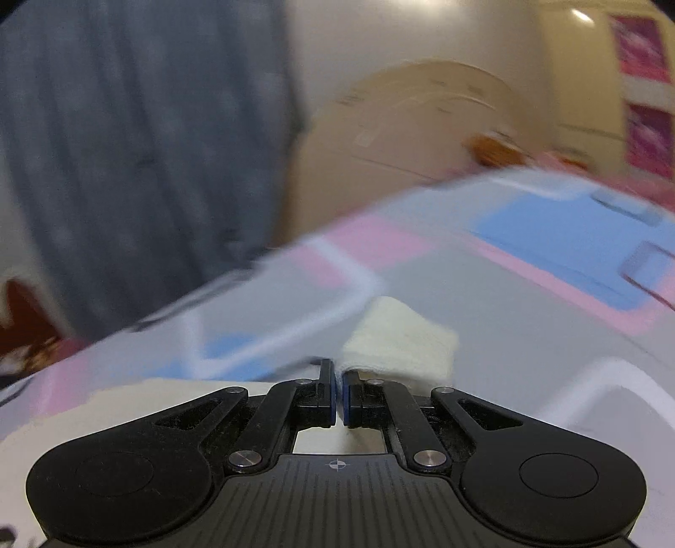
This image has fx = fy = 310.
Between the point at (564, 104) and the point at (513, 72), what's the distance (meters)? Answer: roughly 0.50m
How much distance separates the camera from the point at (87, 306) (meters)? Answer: roughly 1.09m
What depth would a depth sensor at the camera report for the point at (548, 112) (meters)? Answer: roughly 1.49m
